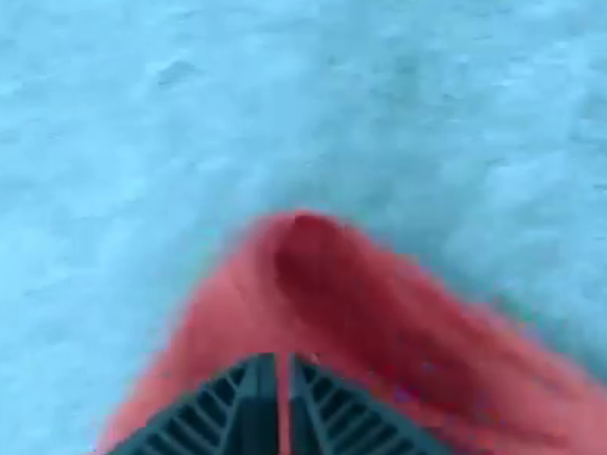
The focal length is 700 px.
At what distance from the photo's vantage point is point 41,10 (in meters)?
0.265

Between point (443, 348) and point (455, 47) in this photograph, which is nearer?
point (443, 348)

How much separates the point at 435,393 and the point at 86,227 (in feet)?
0.409

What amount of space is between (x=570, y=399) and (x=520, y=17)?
0.129m

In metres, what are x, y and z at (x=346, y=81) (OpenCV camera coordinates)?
(0.014, -0.047, 0.227)

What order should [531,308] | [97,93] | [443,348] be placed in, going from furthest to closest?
[97,93] → [531,308] → [443,348]

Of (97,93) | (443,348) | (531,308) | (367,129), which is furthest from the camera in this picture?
(97,93)

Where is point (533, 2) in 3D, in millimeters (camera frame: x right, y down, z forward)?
(73, -72, 226)

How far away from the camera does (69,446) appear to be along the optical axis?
0.641 feet

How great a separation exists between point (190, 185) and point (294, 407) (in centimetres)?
11.8

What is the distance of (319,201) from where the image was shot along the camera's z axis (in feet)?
0.696

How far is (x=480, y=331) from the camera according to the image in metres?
0.157

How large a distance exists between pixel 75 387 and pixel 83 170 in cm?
7.2

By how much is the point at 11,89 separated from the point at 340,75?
0.385 feet

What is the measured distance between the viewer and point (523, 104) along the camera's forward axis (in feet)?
0.696

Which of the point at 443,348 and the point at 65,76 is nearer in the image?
the point at 443,348

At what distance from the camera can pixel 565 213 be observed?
0.196 meters

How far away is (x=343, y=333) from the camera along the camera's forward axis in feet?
0.540

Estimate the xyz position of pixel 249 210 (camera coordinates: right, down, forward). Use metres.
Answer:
(-0.017, -0.005, 0.215)

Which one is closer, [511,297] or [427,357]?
[427,357]

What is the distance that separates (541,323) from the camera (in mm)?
185

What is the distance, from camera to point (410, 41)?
0.751 ft

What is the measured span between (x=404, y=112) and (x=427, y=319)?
82 mm
